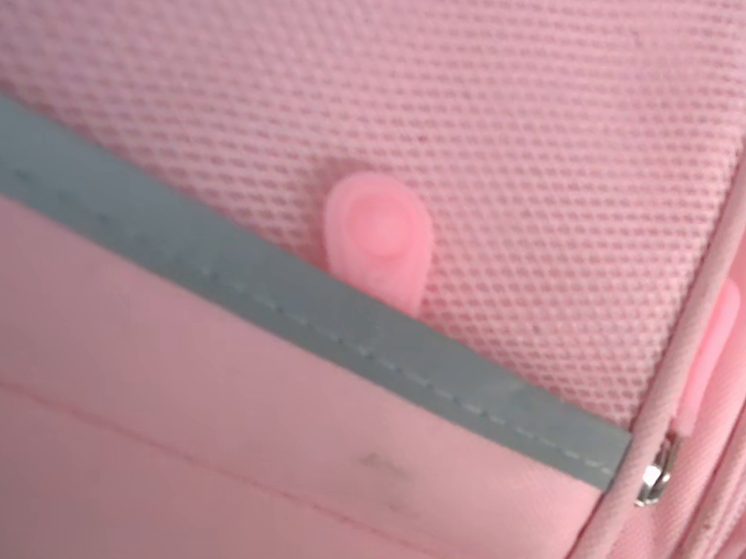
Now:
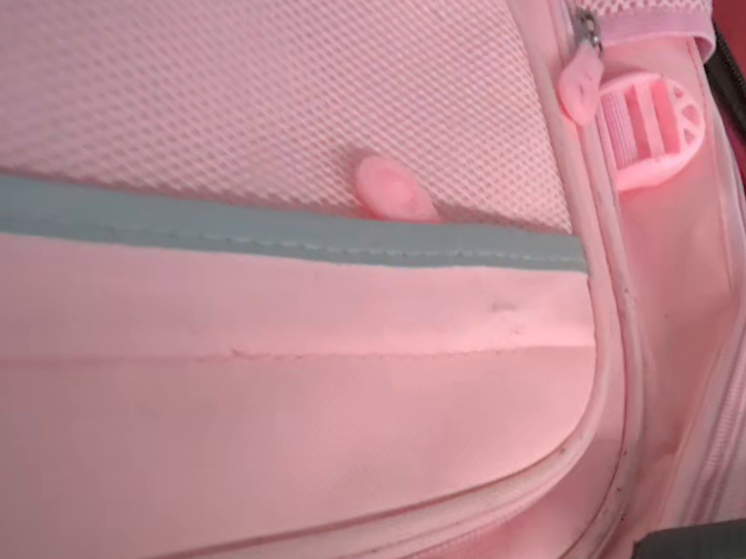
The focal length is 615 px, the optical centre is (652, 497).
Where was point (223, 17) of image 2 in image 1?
out of view
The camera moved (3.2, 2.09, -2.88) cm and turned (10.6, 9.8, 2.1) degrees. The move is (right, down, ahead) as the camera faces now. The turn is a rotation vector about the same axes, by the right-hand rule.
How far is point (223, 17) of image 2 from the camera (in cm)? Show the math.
In image 1: out of view, so can't triangulate
Depth ~ 10.7 cm
